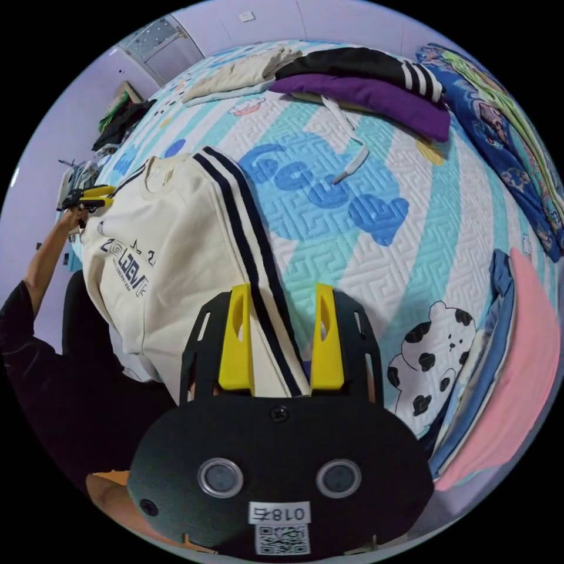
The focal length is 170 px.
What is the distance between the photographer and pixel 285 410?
47 millimetres

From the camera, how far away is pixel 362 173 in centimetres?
16.6

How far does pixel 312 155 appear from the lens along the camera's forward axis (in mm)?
181

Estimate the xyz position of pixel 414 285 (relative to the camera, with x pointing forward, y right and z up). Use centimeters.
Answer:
(15.5, 15.0, 0.3)

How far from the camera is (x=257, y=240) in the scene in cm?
18.3

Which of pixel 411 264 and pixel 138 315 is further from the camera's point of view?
pixel 138 315

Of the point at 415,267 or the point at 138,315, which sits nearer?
the point at 415,267

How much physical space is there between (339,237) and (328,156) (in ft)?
0.40

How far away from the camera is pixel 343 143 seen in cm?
17.3

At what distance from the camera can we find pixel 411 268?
156mm

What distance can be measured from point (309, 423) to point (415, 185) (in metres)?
0.27

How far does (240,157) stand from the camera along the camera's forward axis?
199 mm

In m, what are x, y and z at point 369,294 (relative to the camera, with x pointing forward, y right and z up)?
(0.165, 0.093, -0.007)

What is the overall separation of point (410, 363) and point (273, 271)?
0.20 m

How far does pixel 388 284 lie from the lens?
0.16 m

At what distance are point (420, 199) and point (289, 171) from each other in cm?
17.7

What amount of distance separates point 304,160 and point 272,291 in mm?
179

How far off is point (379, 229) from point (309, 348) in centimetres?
15.4

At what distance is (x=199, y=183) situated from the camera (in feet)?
0.59

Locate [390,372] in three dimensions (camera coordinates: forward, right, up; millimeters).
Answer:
(156, 126, -98)
